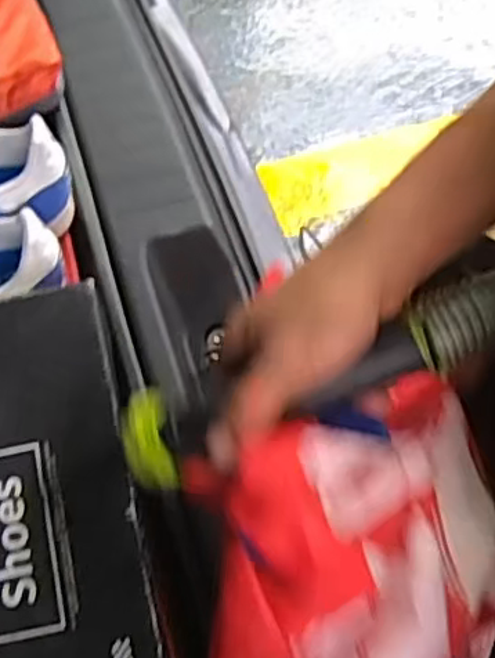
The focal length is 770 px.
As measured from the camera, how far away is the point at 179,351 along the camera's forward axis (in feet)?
2.20

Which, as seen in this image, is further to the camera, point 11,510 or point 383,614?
point 11,510

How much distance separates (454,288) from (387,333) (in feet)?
0.14

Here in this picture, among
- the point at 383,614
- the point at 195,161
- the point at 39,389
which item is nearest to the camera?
the point at 383,614

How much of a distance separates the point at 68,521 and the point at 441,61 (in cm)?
144.4

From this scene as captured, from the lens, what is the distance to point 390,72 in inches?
64.68

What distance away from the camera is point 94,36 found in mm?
754

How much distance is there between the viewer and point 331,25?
1.67 metres

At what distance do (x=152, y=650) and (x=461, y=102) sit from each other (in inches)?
56.70

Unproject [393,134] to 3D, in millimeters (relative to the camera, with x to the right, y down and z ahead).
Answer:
(282, -375, 1582)

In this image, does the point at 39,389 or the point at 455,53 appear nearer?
the point at 39,389

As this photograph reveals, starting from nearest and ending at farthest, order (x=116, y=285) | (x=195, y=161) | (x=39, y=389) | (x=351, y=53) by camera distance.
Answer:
1. (x=39, y=389)
2. (x=116, y=285)
3. (x=195, y=161)
4. (x=351, y=53)

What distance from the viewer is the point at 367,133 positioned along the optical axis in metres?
1.58

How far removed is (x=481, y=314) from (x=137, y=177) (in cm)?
39.8

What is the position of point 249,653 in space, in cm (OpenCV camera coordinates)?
(0.1, 18.7, 43.1)

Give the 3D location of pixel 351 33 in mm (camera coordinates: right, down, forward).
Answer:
(210, -599, 1669)

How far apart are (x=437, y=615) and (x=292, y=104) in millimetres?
1321

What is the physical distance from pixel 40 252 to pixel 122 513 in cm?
21.6

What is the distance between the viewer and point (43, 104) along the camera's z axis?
0.70 m

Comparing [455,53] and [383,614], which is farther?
[455,53]

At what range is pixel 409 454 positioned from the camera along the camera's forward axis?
0.39 metres

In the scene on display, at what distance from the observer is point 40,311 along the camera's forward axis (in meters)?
0.53

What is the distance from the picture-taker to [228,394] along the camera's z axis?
391 mm
